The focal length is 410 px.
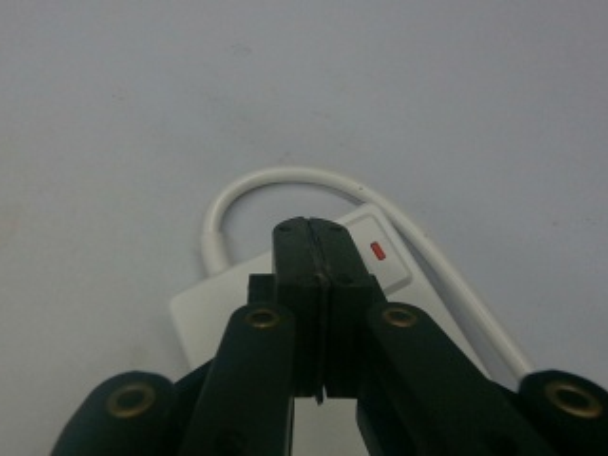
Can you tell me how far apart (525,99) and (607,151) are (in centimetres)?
4.3

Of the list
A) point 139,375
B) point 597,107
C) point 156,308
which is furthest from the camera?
point 597,107

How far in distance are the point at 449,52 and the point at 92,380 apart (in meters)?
0.226

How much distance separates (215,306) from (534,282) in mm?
129

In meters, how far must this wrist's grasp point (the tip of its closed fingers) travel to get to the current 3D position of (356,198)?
0.076

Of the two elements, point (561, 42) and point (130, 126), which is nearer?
point (130, 126)

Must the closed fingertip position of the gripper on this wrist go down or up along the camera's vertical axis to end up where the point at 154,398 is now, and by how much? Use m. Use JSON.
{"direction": "down", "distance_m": 0.017}

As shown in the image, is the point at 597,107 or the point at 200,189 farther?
the point at 597,107

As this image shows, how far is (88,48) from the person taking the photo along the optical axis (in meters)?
0.208

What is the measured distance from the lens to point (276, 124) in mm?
197

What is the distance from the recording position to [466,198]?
188 mm

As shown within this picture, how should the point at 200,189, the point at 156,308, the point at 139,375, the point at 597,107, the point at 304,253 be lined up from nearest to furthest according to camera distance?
the point at 139,375 < the point at 304,253 < the point at 156,308 < the point at 200,189 < the point at 597,107

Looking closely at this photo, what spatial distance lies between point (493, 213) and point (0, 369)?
210 mm

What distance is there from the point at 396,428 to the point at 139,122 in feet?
0.588

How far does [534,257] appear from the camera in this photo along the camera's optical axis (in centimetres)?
18.0

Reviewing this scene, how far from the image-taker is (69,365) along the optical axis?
150mm

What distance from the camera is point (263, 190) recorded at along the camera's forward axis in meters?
0.182

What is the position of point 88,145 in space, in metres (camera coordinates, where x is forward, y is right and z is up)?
(0.187, -0.102, 0.039)

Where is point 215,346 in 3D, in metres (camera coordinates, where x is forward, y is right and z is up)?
(0.135, -0.029, -0.039)

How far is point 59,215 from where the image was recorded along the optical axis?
173 millimetres

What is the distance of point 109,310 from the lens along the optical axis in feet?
0.522

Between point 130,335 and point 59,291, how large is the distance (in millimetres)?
36

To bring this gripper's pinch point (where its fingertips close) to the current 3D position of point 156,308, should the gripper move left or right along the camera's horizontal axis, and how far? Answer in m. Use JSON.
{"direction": "left", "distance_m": 0.059}

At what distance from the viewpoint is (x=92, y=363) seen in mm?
151

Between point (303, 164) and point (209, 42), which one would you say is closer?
point (303, 164)

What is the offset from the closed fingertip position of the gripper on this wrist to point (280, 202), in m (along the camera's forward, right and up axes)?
(0.068, -0.010, 0.018)

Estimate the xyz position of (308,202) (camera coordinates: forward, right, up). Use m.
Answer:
(0.181, 0.002, 0.011)
